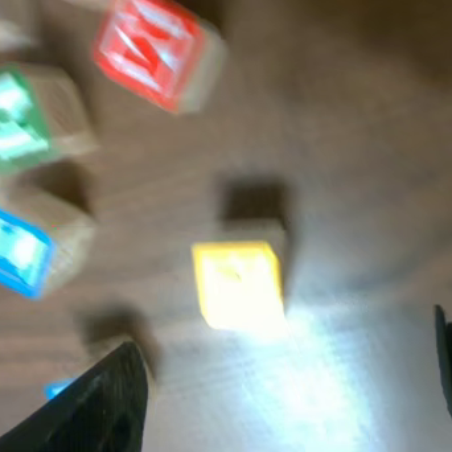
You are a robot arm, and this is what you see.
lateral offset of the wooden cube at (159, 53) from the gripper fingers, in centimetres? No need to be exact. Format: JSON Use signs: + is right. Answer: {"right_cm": -4}
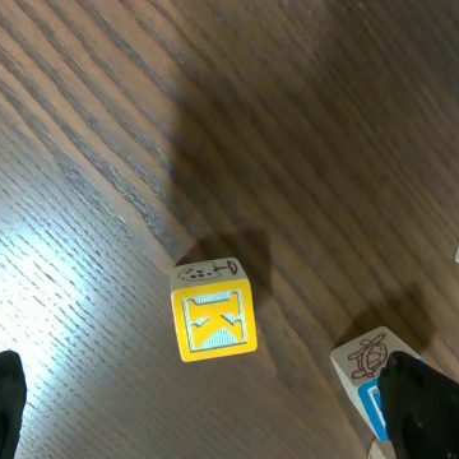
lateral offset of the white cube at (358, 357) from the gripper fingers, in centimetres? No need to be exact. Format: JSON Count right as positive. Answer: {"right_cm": 7}
